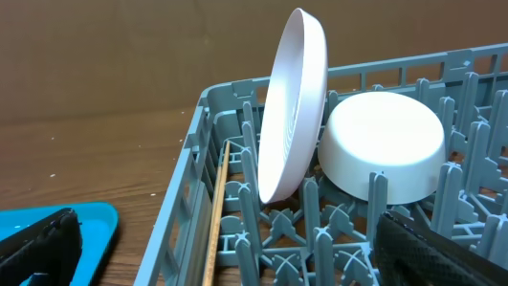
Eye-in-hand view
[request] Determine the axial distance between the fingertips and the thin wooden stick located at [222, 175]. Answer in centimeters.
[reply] 24.4 centimeters.
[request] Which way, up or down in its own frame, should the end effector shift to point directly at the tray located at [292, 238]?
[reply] Down.
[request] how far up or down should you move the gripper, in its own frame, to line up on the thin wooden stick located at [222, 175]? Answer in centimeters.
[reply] Down: 15.8 centimeters.
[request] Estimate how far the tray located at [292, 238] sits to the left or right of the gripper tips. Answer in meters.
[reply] Right: 0.060 meters.
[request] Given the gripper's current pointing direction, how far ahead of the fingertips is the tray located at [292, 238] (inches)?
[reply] 5.6 inches.
